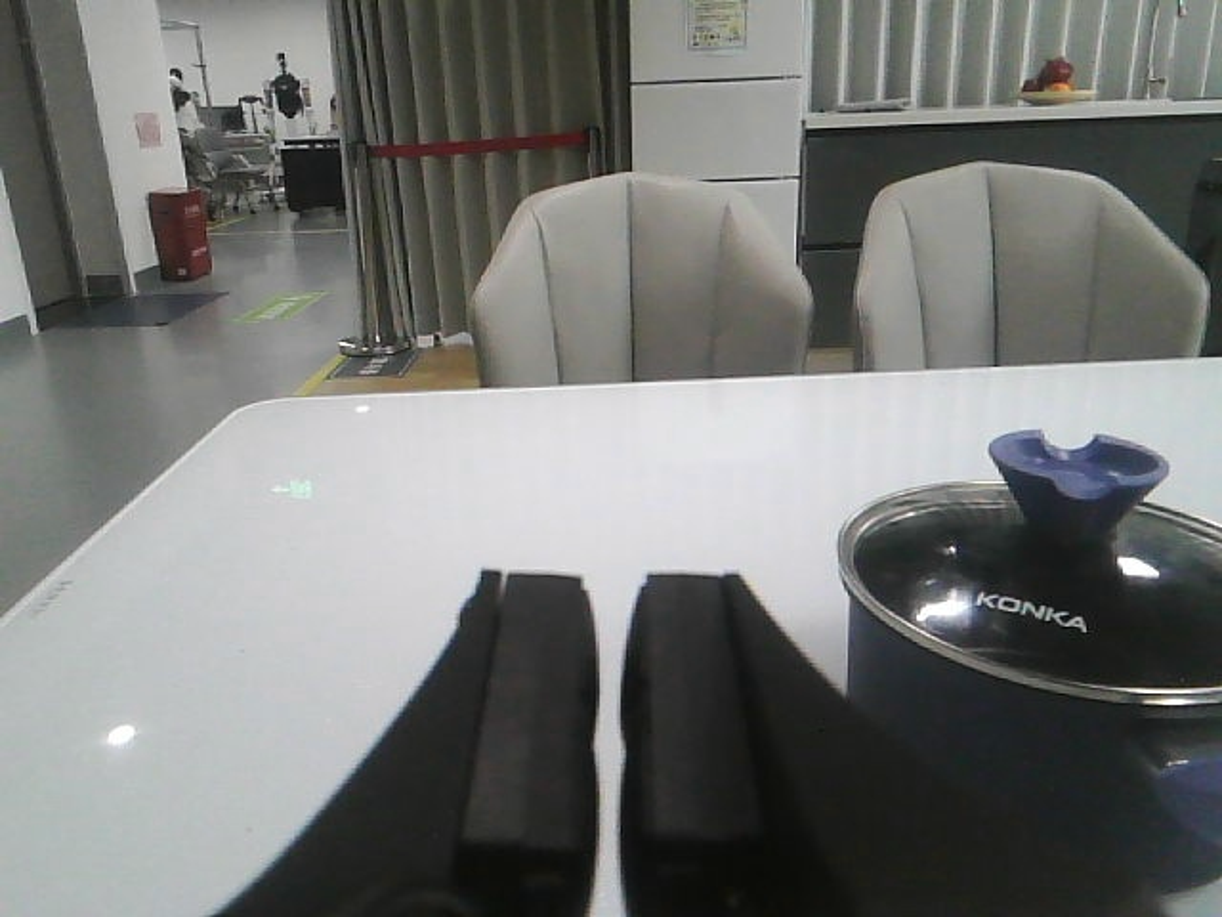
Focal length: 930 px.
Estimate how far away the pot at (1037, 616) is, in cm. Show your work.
Physical size ~ 14.1 cm
Edges: (1030, 432), (1030, 812)
Size in pixels = 812 - 432 = 380 px
Depth = focal length * physical size / size in pixels = 930 * 14.1 / 380 = 34.5 cm
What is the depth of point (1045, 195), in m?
1.34
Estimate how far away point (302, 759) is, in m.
0.41
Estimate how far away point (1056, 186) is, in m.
1.34
